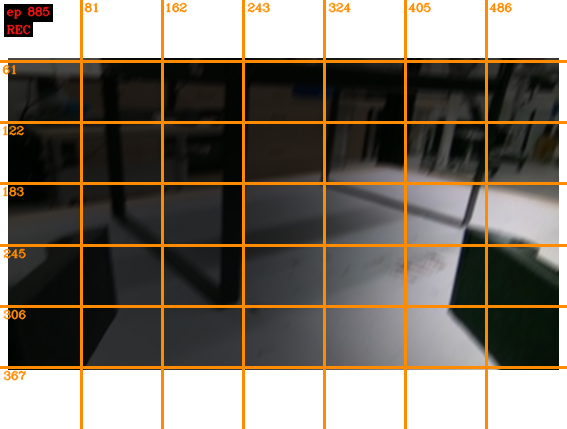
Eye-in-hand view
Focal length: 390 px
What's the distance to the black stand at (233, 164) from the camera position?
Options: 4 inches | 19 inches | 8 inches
8 inches
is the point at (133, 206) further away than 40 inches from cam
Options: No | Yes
No
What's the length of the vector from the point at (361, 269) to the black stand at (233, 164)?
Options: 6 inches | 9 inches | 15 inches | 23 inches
6 inches
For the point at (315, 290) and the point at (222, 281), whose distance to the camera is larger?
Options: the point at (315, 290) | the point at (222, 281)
the point at (315, 290)
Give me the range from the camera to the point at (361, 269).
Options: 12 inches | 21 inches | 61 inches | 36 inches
12 inches
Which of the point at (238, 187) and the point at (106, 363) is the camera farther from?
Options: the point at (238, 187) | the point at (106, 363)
the point at (238, 187)
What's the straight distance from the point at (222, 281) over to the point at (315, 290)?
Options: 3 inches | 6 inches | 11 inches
3 inches
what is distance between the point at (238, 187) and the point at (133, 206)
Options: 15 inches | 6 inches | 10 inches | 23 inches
10 inches
